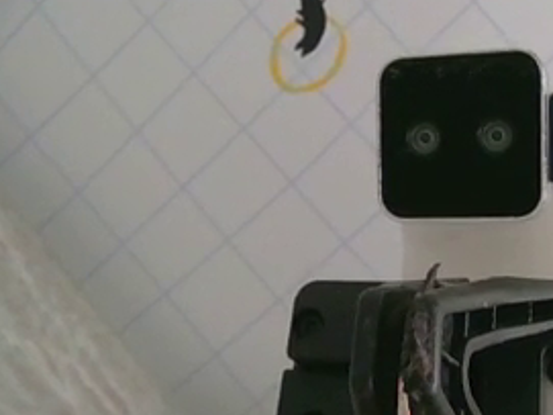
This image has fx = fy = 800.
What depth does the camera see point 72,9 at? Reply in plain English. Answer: 83.5 centimetres.
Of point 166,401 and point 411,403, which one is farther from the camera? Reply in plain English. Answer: It's point 166,401.
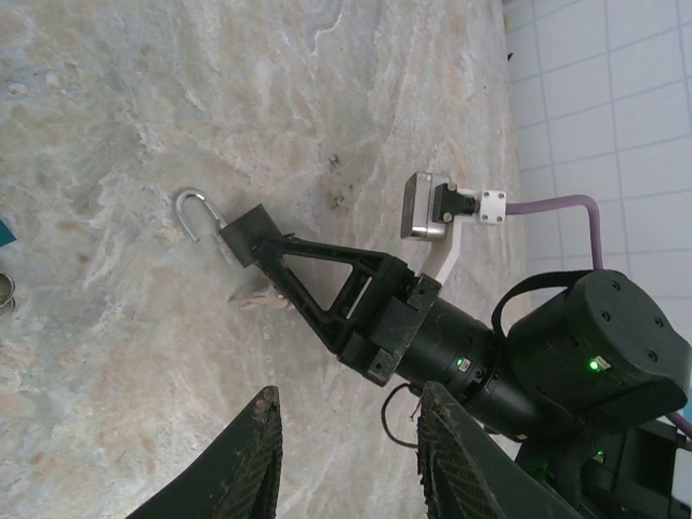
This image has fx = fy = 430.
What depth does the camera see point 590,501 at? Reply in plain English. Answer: 22.6 centimetres.
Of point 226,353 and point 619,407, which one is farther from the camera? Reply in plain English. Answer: It's point 226,353.
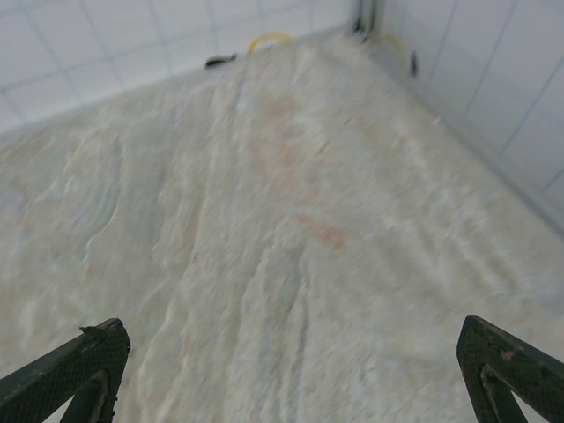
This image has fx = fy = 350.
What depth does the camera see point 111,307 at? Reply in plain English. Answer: 29.6 centimetres.
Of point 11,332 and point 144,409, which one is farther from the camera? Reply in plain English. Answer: It's point 11,332.
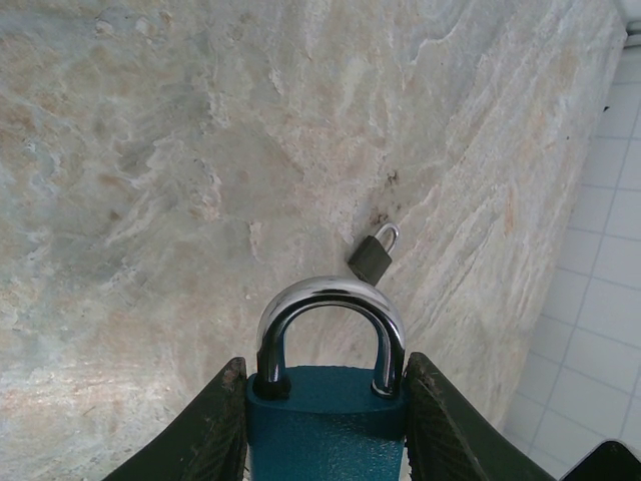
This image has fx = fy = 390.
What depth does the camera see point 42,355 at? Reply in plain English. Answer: 18.3 centimetres.
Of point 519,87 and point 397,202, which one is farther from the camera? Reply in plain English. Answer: It's point 519,87.
